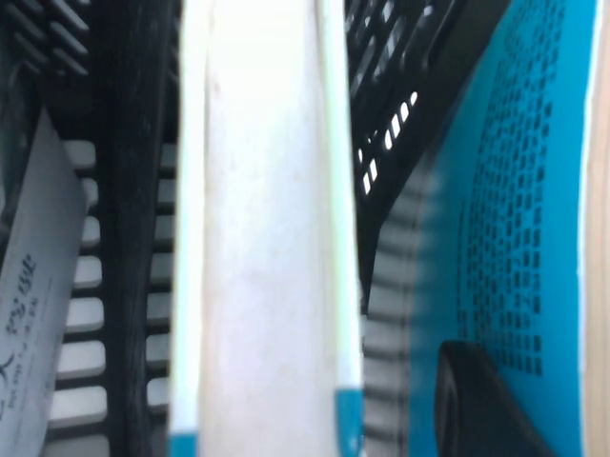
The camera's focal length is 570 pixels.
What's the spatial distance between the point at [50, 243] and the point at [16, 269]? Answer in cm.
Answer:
4
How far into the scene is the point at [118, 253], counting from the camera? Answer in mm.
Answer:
312
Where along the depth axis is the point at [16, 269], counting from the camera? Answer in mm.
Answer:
217
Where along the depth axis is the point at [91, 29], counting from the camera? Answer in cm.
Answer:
26
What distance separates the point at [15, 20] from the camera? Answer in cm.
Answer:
24
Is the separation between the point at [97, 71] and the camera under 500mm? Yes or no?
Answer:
yes
